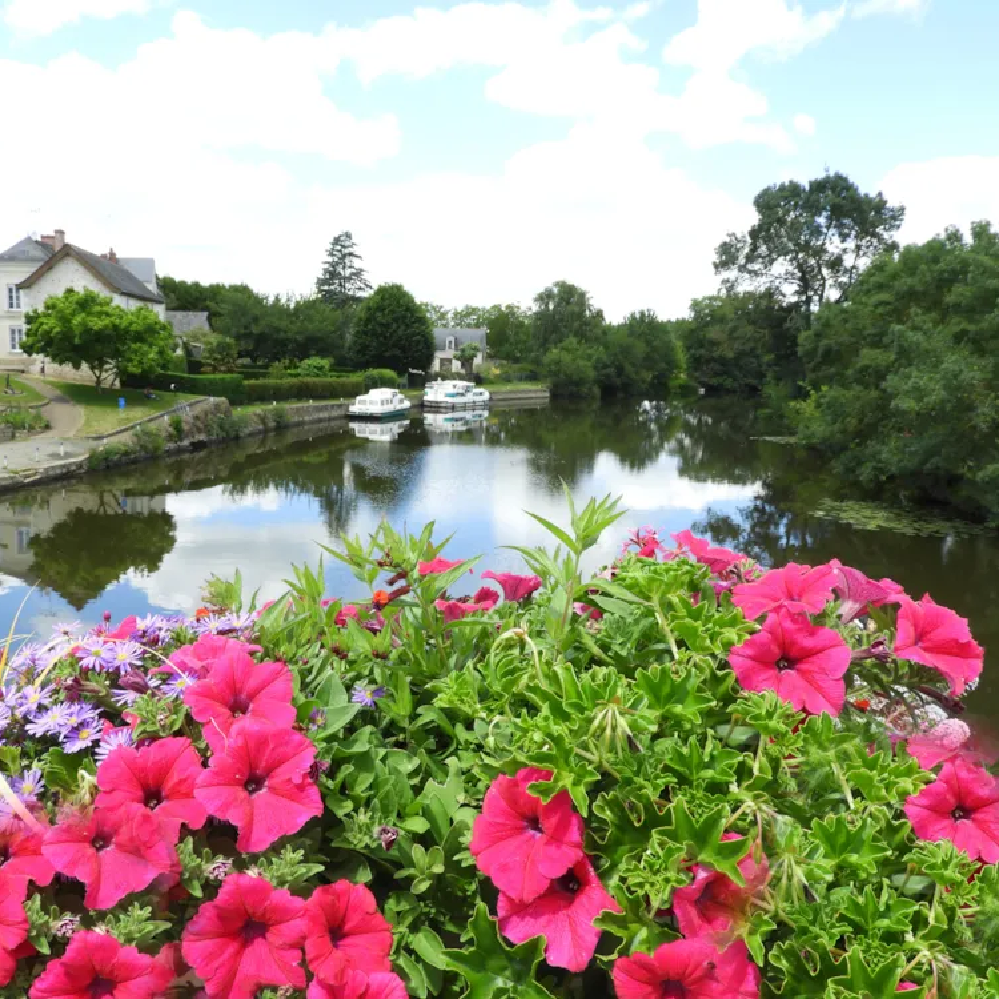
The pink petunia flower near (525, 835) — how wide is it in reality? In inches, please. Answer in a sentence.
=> The estimated width of the pink petunia flower near (525, 835) is 3.0 in.
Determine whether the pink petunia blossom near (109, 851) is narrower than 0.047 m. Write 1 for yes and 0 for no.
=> 0
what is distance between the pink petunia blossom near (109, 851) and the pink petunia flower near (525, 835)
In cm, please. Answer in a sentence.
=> Between the pink petunia blossom near (109, 851) and the pink petunia flower near (525, 835), the distance is 24.0 cm.
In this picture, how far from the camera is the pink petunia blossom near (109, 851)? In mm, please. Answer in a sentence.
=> In camera coordinates, the pink petunia blossom near (109, 851) has a depth of 581 mm.
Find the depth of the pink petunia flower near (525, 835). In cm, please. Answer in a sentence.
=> The pink petunia flower near (525, 835) sits 58.5 cm from the camera.
